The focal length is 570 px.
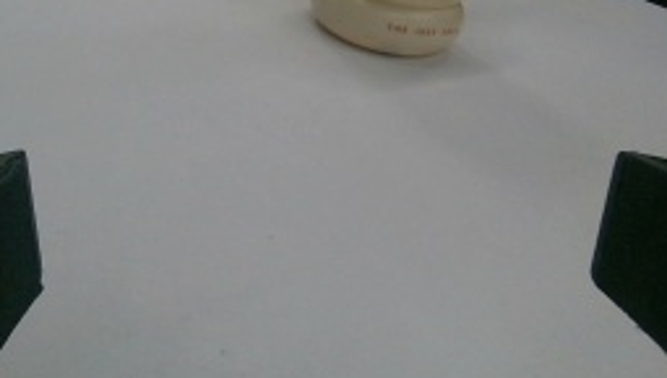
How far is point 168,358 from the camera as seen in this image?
15.7cm

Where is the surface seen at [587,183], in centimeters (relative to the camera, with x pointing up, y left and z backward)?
(0.3, -12.0, -28.9)

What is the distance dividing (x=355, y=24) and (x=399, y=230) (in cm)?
17.0

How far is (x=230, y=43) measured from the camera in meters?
0.326

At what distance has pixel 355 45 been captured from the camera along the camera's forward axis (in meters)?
0.361

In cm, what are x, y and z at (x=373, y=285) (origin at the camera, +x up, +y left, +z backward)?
(-3.3, -1.3, -20.0)

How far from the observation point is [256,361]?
16.4cm

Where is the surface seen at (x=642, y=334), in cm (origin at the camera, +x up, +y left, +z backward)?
(-4.9, -10.4, -21.1)

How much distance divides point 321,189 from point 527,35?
29.5 centimetres

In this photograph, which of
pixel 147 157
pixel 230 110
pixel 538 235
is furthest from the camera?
pixel 230 110

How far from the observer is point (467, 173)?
272mm

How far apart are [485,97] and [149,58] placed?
19.4 centimetres

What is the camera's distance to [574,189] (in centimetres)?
28.2

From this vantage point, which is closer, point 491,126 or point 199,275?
point 199,275

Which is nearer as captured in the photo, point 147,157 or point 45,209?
point 45,209

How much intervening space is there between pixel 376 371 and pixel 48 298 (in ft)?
0.328

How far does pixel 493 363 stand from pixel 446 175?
0.100m

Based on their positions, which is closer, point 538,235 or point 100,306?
point 100,306

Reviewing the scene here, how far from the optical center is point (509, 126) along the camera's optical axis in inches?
12.62

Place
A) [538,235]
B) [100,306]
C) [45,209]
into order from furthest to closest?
[538,235], [45,209], [100,306]

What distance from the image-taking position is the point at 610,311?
0.715ft

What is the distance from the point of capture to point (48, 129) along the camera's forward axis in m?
0.222

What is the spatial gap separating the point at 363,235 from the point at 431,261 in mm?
26
